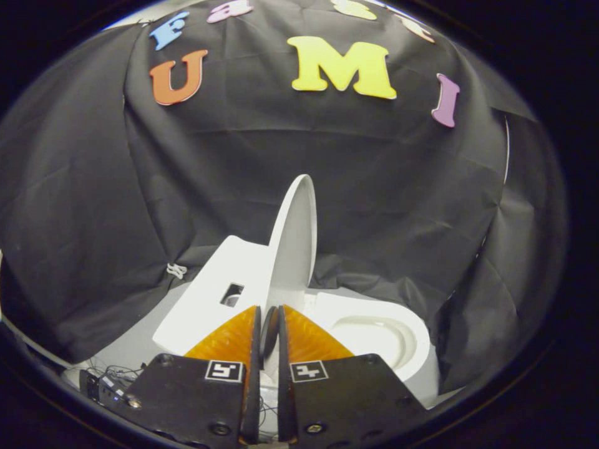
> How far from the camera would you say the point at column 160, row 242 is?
1070 millimeters
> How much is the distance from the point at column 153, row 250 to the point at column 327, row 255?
1072 millimeters
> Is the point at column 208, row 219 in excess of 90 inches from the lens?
no
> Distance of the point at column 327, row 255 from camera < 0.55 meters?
no
